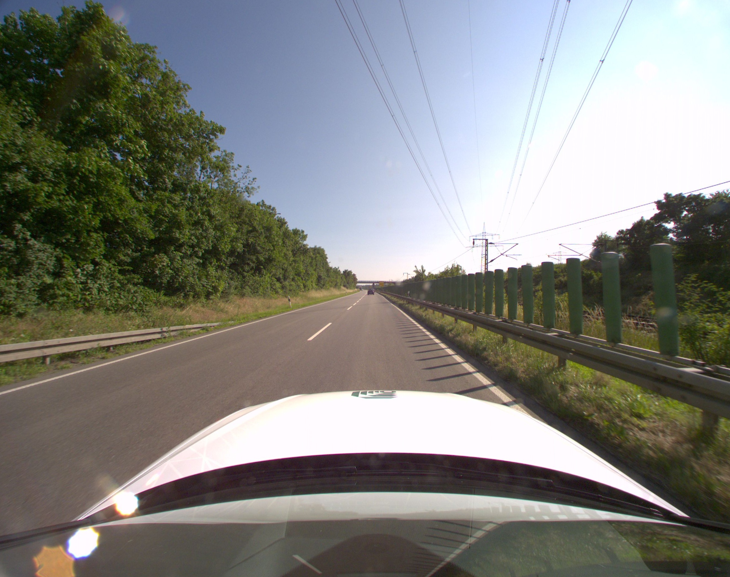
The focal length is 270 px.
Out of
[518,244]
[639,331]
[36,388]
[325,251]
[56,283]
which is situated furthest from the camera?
[325,251]

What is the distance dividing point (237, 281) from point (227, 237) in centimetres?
478

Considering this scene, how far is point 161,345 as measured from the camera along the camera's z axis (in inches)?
307

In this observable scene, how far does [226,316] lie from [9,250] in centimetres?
797

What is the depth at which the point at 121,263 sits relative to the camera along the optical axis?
1183 centimetres

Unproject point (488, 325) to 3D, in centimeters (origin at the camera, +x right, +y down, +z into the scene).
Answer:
(293, 94, 677)

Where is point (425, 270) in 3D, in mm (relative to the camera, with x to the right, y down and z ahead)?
(6307, -1901, 31251)

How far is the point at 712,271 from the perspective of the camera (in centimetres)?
2578

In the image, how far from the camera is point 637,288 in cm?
3293

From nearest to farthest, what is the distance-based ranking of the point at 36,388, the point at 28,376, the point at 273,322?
the point at 36,388 → the point at 28,376 → the point at 273,322

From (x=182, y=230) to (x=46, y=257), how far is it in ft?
18.1

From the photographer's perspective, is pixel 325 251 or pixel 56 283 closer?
pixel 56 283

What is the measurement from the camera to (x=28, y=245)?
26.4ft

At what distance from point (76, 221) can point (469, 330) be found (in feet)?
43.8

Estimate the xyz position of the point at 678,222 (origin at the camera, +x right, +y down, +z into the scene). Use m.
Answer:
(36.62, -7.59, 32.49)

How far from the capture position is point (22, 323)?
7.63m

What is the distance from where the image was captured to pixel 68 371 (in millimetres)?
5278

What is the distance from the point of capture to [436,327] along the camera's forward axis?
32.8ft

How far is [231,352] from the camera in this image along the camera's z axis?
6699 millimetres

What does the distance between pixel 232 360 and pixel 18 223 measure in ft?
26.6

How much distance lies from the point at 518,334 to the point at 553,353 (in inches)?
42.0

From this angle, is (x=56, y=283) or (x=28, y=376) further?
(x=56, y=283)

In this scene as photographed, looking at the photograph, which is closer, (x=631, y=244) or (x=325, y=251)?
(x=631, y=244)
